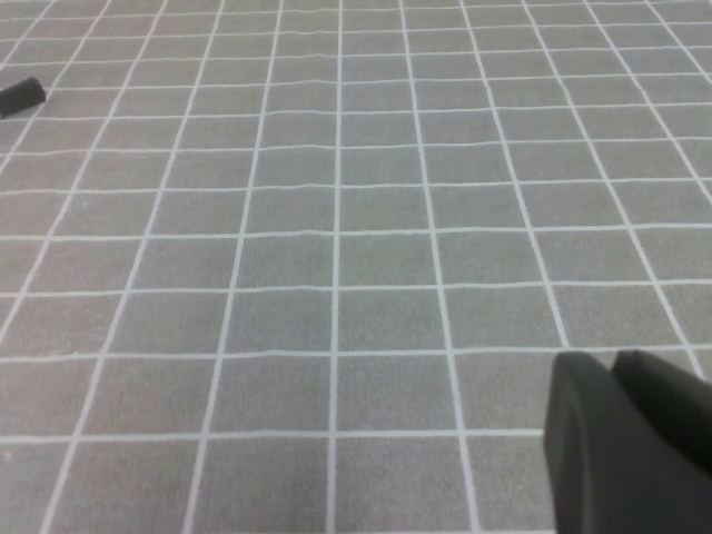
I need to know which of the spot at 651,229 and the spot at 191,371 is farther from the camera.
The spot at 651,229
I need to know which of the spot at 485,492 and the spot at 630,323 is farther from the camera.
The spot at 630,323
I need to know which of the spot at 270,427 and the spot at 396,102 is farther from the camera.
The spot at 396,102
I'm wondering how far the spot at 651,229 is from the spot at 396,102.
0.176 meters
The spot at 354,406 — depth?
0.262 meters
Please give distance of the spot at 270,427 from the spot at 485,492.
0.082 meters
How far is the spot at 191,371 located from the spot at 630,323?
0.186 meters
